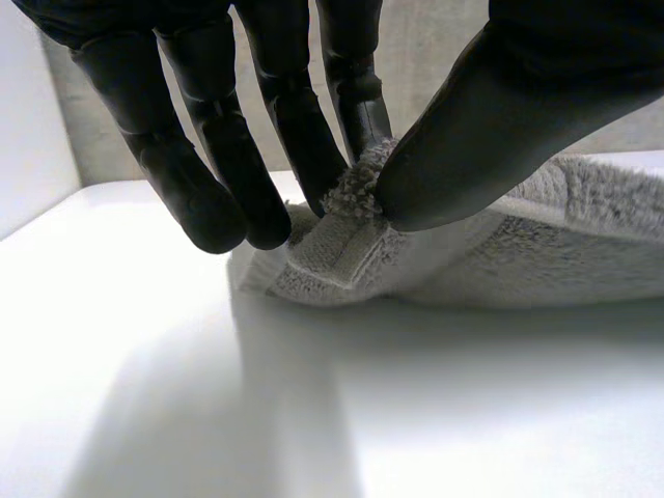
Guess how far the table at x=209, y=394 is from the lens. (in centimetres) ~22.5 cm
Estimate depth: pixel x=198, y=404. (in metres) ~0.219 m
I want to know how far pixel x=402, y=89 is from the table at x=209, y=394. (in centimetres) ~64.0 cm
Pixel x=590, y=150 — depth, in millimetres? ~826 mm
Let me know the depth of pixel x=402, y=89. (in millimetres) ~715 mm
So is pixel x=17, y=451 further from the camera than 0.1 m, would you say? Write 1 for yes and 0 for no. 1
